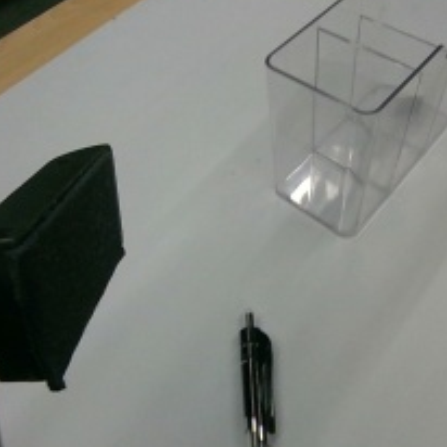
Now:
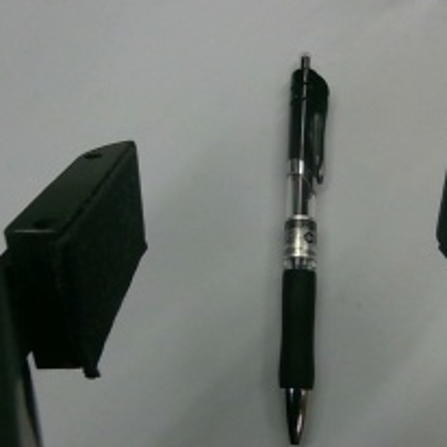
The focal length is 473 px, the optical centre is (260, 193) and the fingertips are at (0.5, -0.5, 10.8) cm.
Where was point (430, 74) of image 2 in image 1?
[352, 312]
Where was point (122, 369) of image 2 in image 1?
out of view
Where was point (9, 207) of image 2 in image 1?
out of view
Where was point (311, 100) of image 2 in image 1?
[257, 357]
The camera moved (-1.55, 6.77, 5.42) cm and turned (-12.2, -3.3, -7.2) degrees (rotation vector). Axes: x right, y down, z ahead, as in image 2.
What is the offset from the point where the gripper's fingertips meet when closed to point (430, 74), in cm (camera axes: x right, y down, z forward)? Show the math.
Match in image 1: (352, 312)
Lens distortion: small
Without the rotation = (352, 312) rotated by (12.2, 3.3, 7.2) degrees = (368, 222)
Parallax in y = 222 - 74 = 148 px
Pixels from centre = 222 - 193 = 29 px
Depth = (focal length * move down - pixels from centre * move ahead) / parallax = (473 * 6.77 - 29 * 5.42) / 148 = (3202.21 - 157.18) / 148 = 3045.03 / 148 = 20.6 cm
Right of the camera = (x - centre x) * depth / focal length = (430 - 260) * 20.6 / 473 = 7.4 cm
Down from the camera = (y - centre y) * depth / focal length = (74 - 193) * 20.6 / 473 = -5.2 cm
From the fingertips = (right, down, depth) - fingertips = (7.4, -5.2, 20.6) - (0.5, -0.5, 10.8) = (6.9, -4.7, 9.8) cm
If I closed now, would that point be between the fingertips? no
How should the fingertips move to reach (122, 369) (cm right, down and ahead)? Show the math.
Match in image 1: out of view, so can't triangulate
Depth: about 16.1 cm
Right of the camera = (x - centre x) * depth / focal length = (122 - 260) * 16.1 / 473 = -4.7 cm
Down from the camera = (y - centre y) * depth / focal length = (369 - 193) * 16.1 / 473 = 6.0 cm
From the fingertips = (right, down, depth) - fingertips = (-4.7, 6.0, 16.1) - (0.5, -0.5, 10.8) = (-5.2, 6.5, 5.3) cm
If I closed now, would that point be between the fingertips? no
